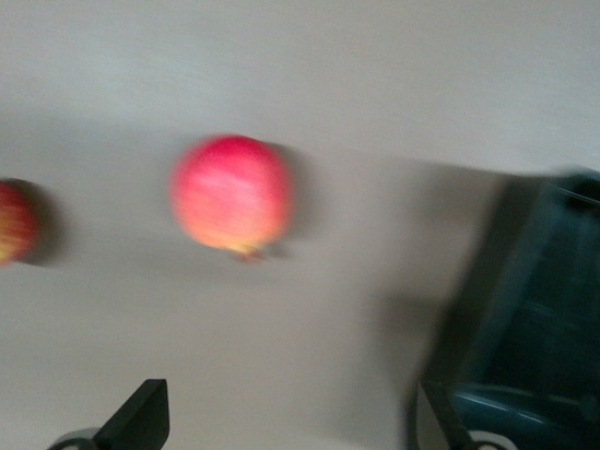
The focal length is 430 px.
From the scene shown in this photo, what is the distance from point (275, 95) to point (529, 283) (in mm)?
237

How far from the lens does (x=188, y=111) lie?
12.78 inches

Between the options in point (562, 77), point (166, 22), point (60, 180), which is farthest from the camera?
point (60, 180)

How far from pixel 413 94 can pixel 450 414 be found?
9.23 inches

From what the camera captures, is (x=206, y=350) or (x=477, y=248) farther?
(x=206, y=350)

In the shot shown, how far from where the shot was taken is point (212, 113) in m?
0.322

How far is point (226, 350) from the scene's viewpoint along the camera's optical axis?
362mm

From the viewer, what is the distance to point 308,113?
0.312m

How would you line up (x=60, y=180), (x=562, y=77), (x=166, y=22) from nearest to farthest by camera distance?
(x=562, y=77), (x=166, y=22), (x=60, y=180)

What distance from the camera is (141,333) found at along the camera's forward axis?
14.60 inches

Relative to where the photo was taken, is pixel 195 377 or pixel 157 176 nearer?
pixel 157 176

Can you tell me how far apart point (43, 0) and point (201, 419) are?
0.359 m

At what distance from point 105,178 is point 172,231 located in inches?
2.63

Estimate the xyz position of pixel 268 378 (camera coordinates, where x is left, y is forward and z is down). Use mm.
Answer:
(27, 362, 133)

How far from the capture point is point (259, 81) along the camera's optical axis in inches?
12.31

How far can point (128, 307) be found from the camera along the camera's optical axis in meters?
0.367

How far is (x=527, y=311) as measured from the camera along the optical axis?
31.6 cm

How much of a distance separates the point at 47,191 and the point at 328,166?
23.2cm

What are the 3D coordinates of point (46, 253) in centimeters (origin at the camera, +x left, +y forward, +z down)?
(21.6, 36.8, 2.5)

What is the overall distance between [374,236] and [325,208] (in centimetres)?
4.4

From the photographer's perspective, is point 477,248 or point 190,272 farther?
point 190,272

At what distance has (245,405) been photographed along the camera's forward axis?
0.371 meters

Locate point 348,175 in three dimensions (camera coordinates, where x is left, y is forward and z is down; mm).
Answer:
(-36, 317, -37)
